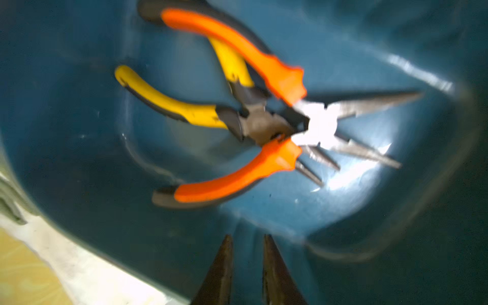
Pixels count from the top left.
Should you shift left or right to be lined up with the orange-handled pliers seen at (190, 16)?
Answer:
Hmm, left.
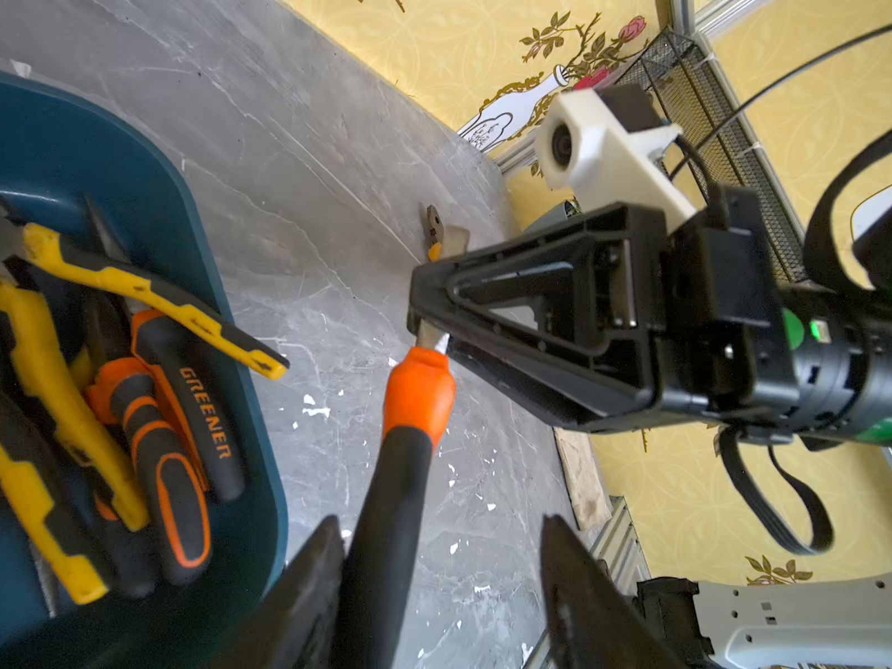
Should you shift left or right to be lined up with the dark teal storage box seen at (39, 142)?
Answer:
Hmm, left.
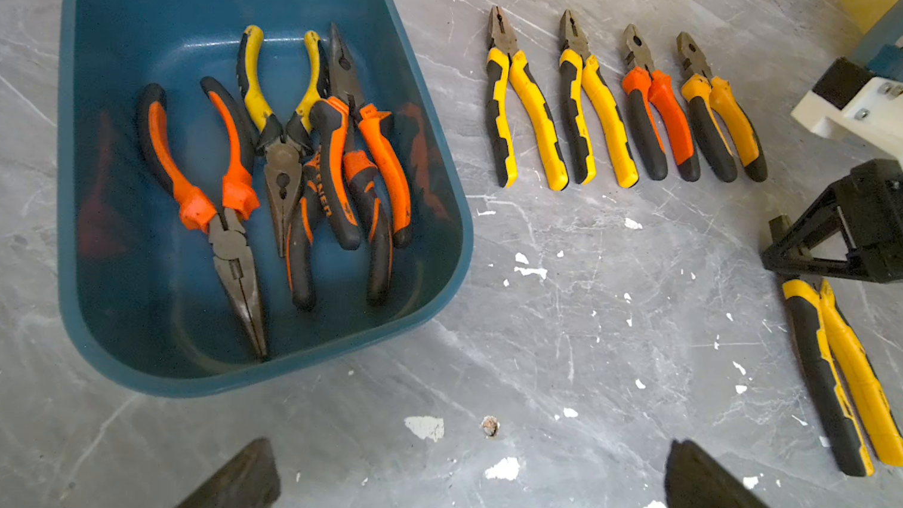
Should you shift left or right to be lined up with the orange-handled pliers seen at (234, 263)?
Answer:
Hmm, left.
